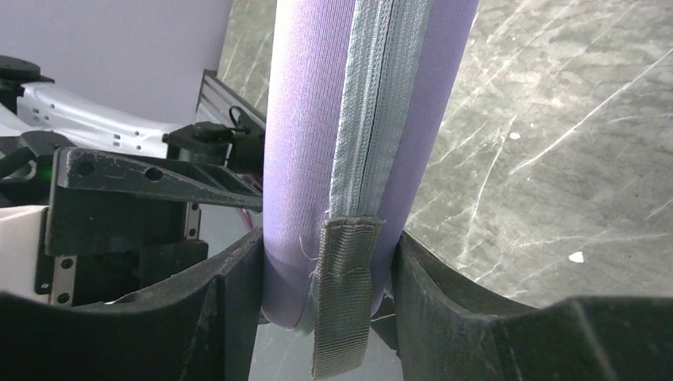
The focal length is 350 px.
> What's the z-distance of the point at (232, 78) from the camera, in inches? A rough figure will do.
Around 26 inches.
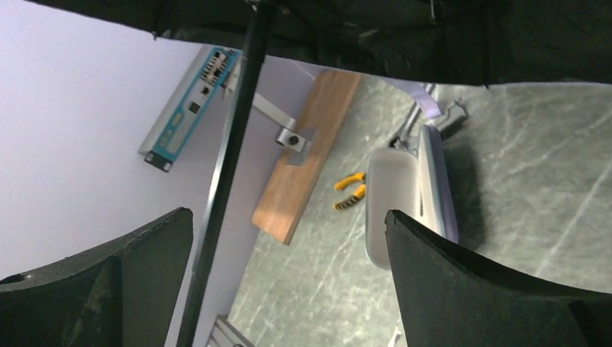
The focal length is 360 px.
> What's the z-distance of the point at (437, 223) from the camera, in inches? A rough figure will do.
Around 15 inches.
